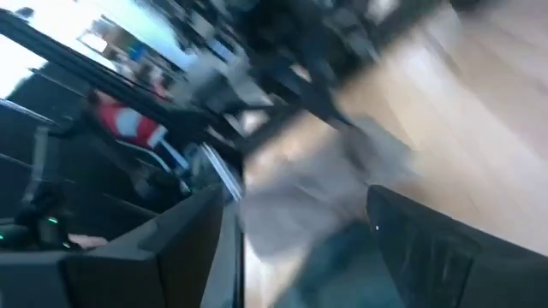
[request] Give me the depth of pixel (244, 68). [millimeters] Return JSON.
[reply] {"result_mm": 236}
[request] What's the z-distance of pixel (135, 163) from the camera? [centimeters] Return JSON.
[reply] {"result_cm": 80.9}
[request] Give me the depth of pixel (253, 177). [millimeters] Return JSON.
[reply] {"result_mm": 676}
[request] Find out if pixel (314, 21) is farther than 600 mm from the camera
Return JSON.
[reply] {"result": false}
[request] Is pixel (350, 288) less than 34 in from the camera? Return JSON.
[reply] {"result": true}
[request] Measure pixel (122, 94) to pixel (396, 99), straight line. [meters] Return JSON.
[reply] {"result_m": 0.545}
